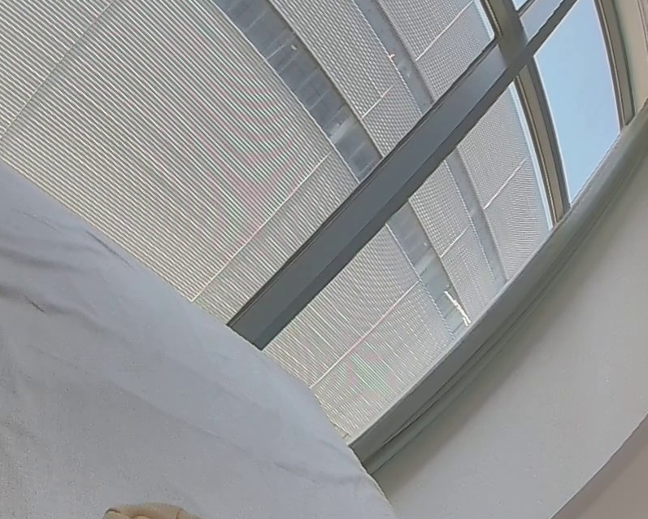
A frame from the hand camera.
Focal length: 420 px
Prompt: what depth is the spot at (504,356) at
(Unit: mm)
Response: ~2106 mm

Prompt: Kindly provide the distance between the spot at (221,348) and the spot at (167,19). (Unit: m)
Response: ~0.884 m

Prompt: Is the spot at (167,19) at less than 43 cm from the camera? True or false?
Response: false

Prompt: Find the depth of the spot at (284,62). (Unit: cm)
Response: ~125.6 cm

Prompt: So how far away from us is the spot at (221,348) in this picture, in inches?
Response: ~41.3 in

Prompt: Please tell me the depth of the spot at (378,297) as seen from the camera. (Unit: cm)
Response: ~177.3 cm

